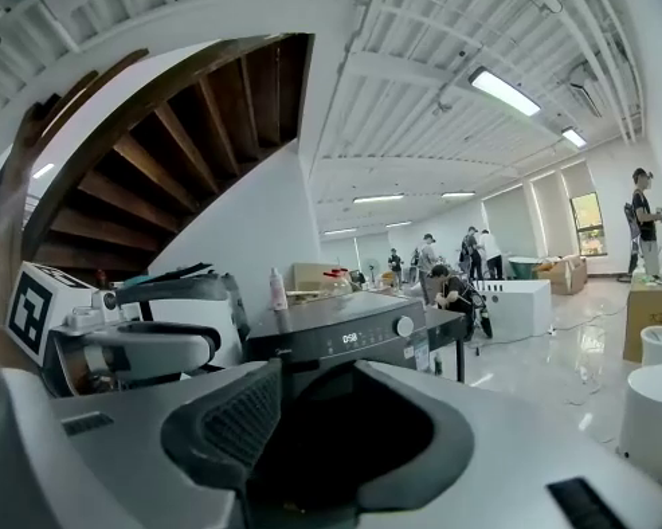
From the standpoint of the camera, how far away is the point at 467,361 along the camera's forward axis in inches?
80.52

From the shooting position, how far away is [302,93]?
1.393 metres

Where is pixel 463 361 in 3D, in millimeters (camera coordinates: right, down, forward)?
(937, 675, 1226)

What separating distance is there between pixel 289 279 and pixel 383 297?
4.311 ft

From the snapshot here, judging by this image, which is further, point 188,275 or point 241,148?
point 241,148

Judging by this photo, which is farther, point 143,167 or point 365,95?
point 365,95

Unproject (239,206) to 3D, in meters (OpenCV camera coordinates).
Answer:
(-0.919, -0.595, 1.886)

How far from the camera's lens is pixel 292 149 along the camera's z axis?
2094 mm

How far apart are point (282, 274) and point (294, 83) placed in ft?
5.802

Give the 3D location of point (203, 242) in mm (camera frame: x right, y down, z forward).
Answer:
(-1250, -218, 1765)

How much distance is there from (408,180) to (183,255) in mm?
4296

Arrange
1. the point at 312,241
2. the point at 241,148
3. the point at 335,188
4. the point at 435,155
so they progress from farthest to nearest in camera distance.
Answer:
1. the point at 335,188
2. the point at 435,155
3. the point at 312,241
4. the point at 241,148

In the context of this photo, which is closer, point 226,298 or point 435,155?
point 226,298

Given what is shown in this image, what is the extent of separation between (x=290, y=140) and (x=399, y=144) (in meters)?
1.673

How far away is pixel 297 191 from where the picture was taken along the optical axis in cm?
210.5

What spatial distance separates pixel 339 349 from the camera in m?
0.579

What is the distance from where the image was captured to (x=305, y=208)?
212.8 cm

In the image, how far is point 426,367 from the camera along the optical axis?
0.649 meters

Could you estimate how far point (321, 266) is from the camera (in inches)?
80.31

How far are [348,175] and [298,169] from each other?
63.31 inches

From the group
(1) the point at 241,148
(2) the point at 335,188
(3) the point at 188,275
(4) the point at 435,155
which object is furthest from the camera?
(2) the point at 335,188

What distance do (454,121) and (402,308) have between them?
2913 mm

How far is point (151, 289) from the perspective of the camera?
0.585m
